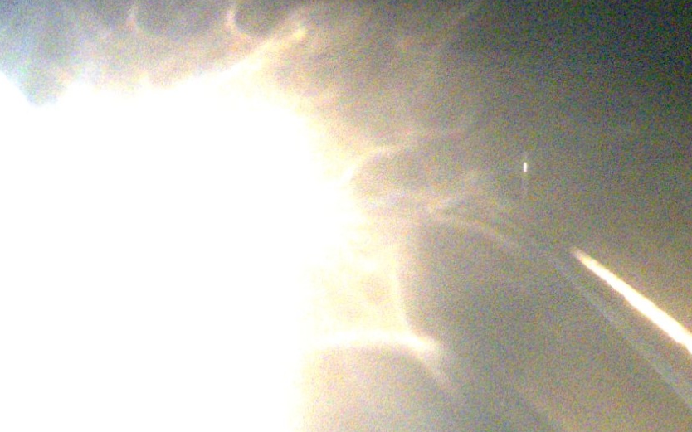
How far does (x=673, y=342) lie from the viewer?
2071 cm

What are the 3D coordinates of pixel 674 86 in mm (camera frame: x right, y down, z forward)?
(6374, -2490, 54967)

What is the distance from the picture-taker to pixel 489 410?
52.7 ft

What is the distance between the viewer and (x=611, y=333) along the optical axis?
872 inches

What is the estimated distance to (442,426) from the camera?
15.2 meters

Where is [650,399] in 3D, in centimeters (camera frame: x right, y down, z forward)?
(181, 108, 1685)

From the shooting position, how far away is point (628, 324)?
23.0 metres

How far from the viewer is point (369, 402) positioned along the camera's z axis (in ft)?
55.0

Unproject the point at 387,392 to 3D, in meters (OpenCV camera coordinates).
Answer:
(0.25, 1.07, 17.33)

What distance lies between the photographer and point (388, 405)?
54.3 feet

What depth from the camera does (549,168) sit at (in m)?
58.8

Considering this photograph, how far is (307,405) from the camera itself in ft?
53.2
